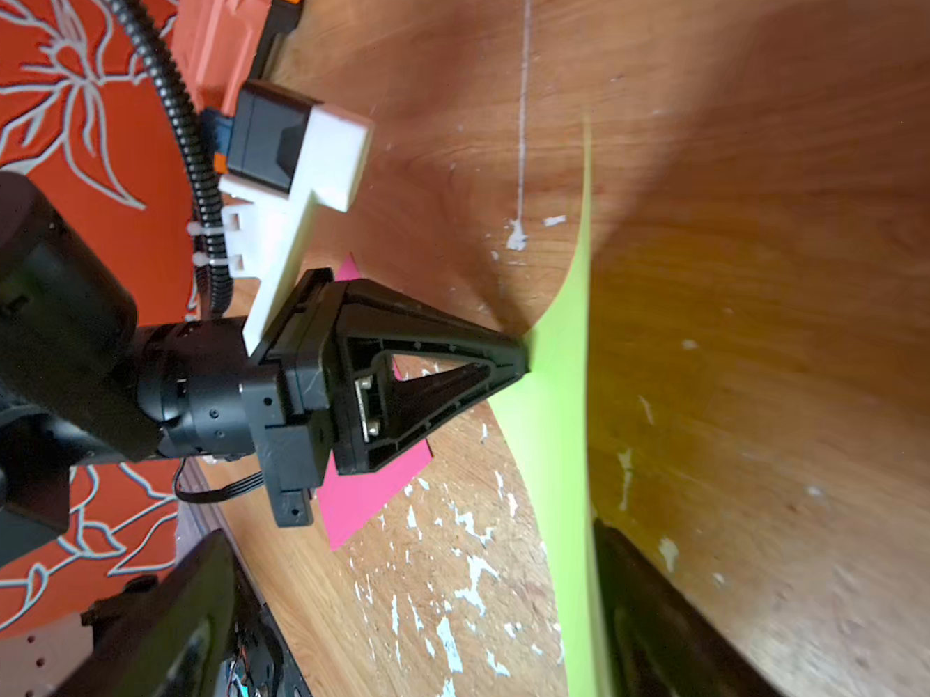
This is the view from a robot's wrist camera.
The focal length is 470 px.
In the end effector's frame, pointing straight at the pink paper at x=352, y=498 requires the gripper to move down.
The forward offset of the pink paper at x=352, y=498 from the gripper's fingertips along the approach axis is 16.4 cm.
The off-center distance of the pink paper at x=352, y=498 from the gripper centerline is 4.3 cm to the left.
